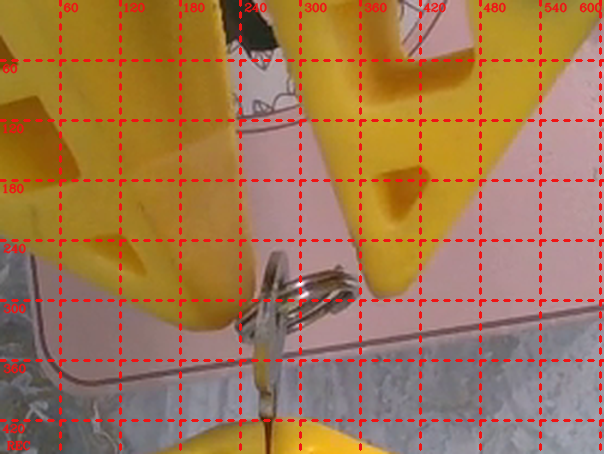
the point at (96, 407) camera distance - 0.31 m
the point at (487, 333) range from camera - 0.21 m
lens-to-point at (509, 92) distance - 0.07 m
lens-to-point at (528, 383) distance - 0.29 m
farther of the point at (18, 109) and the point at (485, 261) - the point at (485, 261)
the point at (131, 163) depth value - 0.08 m
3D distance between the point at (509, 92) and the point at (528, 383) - 0.23 m
